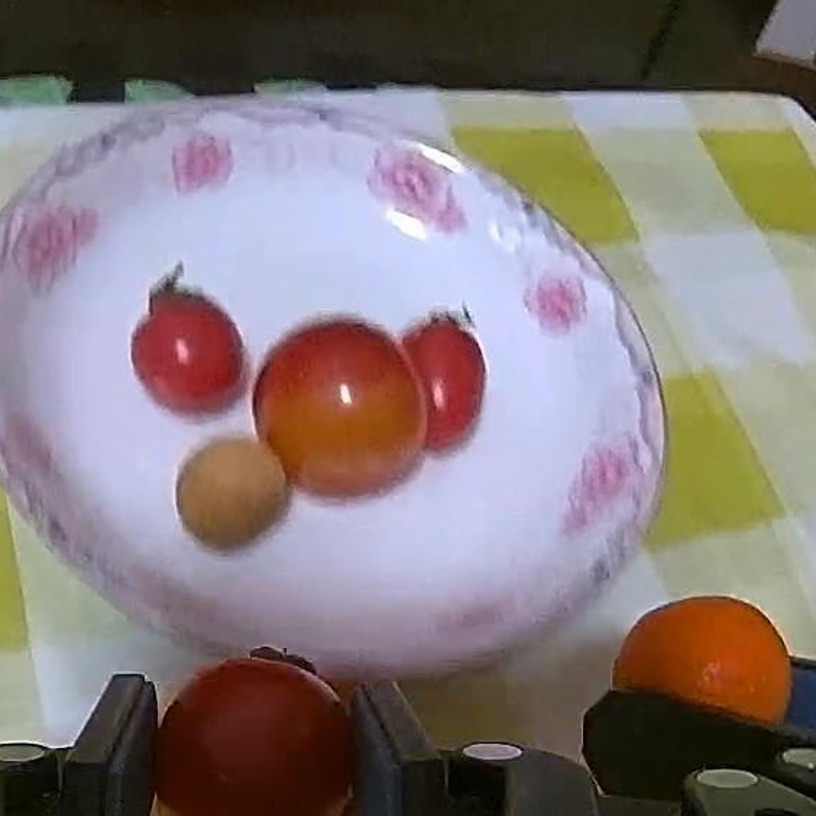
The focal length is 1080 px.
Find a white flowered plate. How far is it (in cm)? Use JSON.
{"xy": [291, 211], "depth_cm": 31.7}
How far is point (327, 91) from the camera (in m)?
0.375
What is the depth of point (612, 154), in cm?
37.6
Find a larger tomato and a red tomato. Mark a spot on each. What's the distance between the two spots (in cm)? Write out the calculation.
Larger tomato: pixel (251, 767), depth ≈ 13.6 cm
Red tomato: pixel (339, 401), depth ≈ 24.6 cm
Difference across the image ≈ 5.6 cm
Depth difference = 24.6 - 13.6 = 11.0 cm
Straight-line distance = √(difference across the image² + depth difference²) = √(5.6² + 11.0²) = 12.3 cm
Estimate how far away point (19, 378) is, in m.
0.254
